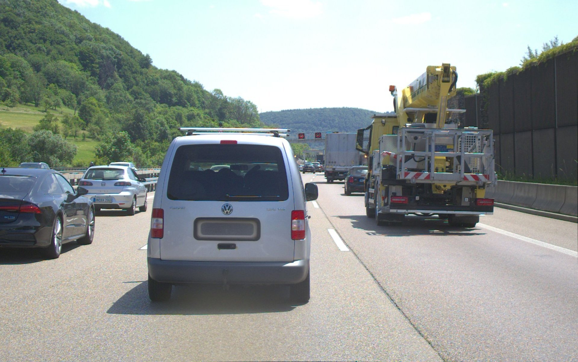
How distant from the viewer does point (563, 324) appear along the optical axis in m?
9.92

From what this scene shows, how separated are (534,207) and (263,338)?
2618 cm

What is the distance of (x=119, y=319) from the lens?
987 cm

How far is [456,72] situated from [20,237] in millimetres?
11356

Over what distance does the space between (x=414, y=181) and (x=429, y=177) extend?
5.55ft

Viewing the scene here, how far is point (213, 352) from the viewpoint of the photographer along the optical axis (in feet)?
26.9

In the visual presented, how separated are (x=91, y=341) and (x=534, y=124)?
37.9 metres

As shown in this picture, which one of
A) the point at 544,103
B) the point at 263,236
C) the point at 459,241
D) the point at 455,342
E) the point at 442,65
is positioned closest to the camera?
the point at 455,342

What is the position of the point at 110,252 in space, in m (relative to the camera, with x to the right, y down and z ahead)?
(-2.94, 1.25, 17.22)

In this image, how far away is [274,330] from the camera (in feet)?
32.0

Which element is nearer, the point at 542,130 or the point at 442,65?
the point at 442,65

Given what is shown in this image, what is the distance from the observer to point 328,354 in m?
8.17

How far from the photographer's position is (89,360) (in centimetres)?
791

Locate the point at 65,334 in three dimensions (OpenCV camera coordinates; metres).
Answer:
(-1.96, 1.38, 9.14)

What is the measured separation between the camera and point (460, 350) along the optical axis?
27.8ft

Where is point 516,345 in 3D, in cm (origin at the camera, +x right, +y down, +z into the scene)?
(191, 139, 859)

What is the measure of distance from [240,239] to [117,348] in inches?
85.5

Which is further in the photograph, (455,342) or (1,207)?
(1,207)

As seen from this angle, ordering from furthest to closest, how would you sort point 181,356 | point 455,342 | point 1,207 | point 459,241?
point 459,241
point 1,207
point 455,342
point 181,356

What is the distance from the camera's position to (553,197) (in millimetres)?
32680

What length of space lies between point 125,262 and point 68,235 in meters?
1.45

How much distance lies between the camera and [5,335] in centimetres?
914

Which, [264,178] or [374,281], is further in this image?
[374,281]
